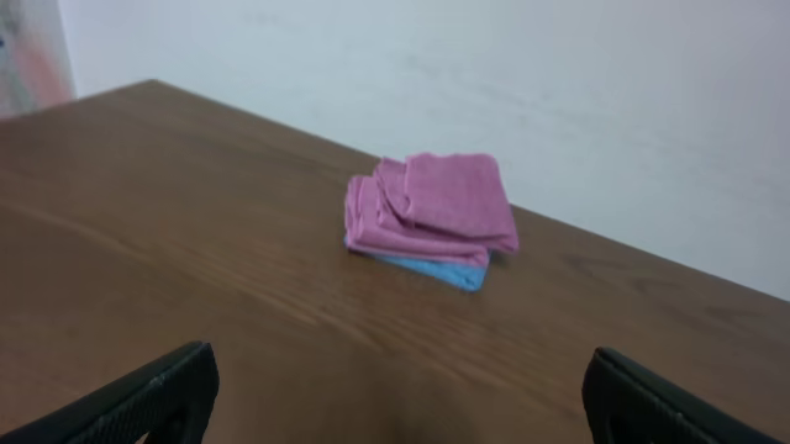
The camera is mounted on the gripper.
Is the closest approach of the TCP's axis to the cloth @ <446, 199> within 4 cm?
no

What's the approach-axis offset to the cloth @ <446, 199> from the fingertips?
around 31.5 cm

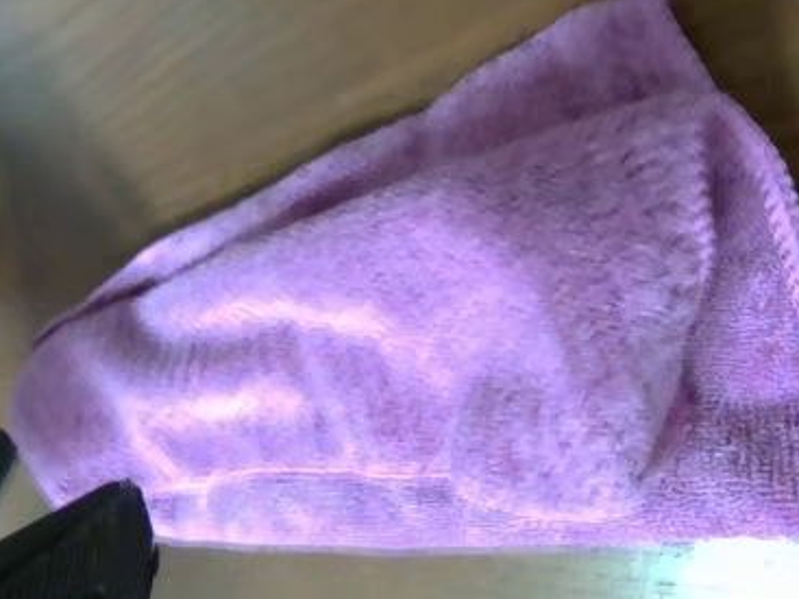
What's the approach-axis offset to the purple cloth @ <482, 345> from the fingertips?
around 5.4 cm

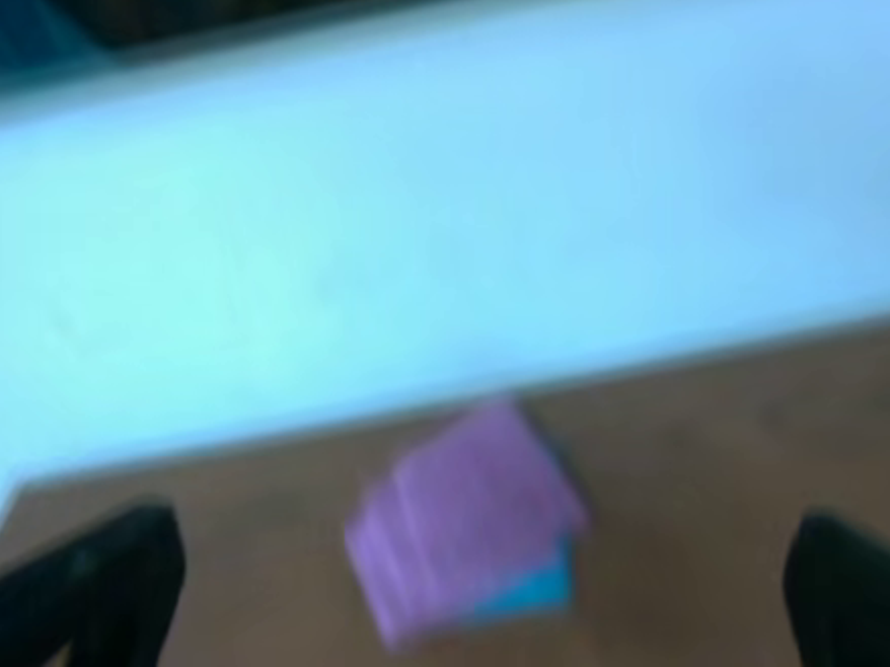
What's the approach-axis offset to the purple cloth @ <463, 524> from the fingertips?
around 30.9 cm

